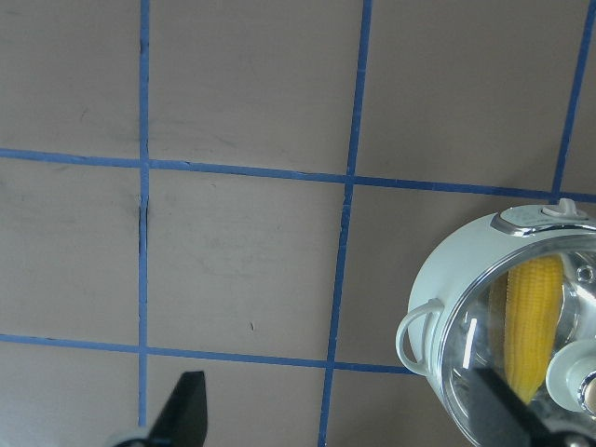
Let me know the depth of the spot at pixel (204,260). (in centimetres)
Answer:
roughly 52.3 cm
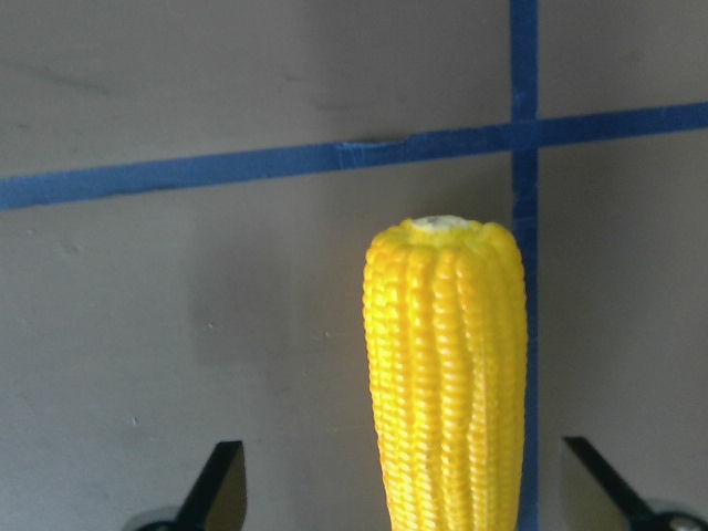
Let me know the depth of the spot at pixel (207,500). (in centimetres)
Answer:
roughly 11.5 cm
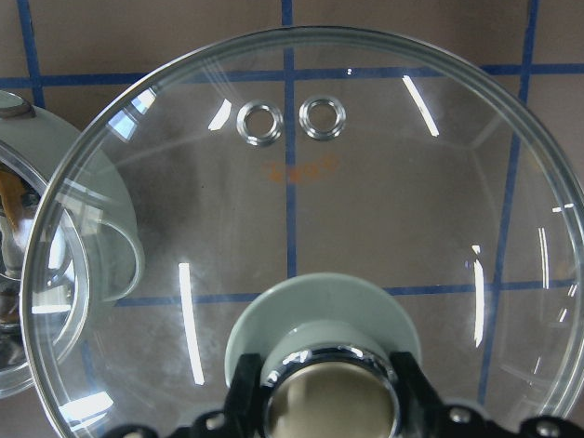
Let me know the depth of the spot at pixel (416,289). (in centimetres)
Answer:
roughly 42.7 cm
